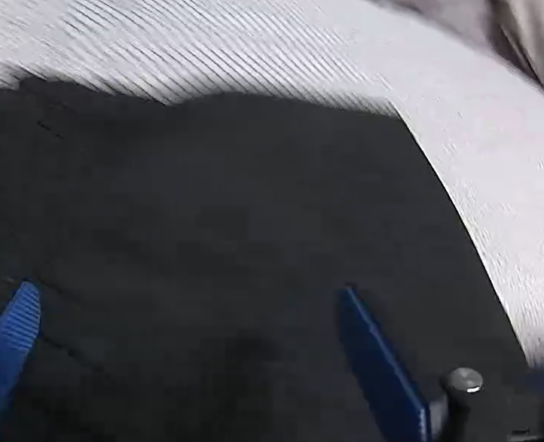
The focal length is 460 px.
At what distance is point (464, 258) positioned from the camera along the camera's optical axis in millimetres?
241

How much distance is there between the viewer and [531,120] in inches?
22.15

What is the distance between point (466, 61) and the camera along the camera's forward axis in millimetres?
563

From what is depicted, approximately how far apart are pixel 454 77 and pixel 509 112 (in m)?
0.098

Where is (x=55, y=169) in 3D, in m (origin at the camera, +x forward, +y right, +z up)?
(0.190, -0.095, 0.022)

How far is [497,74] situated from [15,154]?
2.089ft

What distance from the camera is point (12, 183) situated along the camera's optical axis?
176mm

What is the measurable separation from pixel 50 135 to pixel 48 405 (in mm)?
129

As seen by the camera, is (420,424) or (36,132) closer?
(420,424)

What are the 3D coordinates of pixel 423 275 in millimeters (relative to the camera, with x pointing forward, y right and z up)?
(222, 75, -28)

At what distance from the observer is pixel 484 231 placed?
0.350 m

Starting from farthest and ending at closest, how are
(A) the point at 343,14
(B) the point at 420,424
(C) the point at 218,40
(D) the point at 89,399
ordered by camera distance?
1. (A) the point at 343,14
2. (C) the point at 218,40
3. (D) the point at 89,399
4. (B) the point at 420,424

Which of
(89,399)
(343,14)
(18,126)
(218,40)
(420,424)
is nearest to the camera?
(420,424)

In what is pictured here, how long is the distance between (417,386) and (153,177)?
162 millimetres

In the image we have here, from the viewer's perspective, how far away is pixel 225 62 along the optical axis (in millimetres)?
315

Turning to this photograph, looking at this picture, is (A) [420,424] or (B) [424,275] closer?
(A) [420,424]

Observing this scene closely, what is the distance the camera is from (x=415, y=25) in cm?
55.4

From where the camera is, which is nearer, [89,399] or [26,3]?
[89,399]

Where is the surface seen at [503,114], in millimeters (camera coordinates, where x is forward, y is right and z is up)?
(519, 291, 120)

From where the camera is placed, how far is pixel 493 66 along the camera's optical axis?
61.2 cm

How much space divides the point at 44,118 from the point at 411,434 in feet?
0.677

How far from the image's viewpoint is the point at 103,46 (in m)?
0.270

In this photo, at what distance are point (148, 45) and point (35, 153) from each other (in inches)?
5.28
